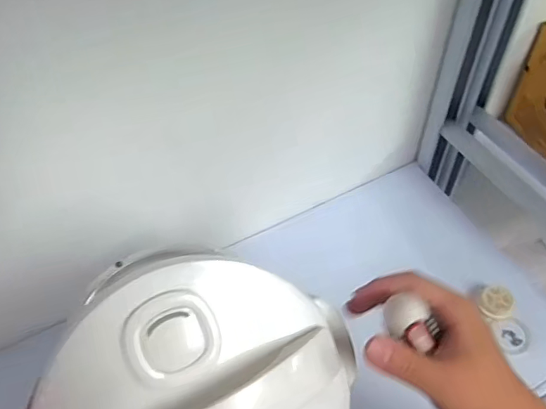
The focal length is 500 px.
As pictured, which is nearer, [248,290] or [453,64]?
[248,290]

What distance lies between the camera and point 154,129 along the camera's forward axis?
0.815 meters

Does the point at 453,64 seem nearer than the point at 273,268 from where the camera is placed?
Yes

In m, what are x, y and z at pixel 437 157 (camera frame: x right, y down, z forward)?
(0.303, -0.086, 0.913)

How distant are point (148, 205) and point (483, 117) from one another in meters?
0.584

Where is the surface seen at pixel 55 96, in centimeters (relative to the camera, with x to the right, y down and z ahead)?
(-31.9, -15.9, 76.2)

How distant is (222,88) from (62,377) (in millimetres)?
600

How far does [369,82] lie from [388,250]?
276 millimetres

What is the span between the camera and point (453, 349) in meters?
0.347

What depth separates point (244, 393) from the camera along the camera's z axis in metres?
0.310

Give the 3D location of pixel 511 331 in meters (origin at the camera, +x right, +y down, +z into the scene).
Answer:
(0.336, 0.179, 0.692)

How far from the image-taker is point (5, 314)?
0.781 meters

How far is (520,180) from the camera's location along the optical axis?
74.1 cm

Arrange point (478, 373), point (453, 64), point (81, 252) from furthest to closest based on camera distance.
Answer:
point (81, 252)
point (453, 64)
point (478, 373)

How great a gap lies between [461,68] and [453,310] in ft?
1.639

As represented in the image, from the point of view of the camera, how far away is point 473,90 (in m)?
0.788

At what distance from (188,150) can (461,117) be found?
0.458 m

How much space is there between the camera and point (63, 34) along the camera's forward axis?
0.757 m

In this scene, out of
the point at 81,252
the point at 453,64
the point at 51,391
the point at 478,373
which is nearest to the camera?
the point at 51,391

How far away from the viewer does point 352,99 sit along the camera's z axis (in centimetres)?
81.1

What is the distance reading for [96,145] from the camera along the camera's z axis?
78.8 centimetres

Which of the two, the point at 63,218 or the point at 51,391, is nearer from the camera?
the point at 51,391

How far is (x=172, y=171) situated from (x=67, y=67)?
0.215m
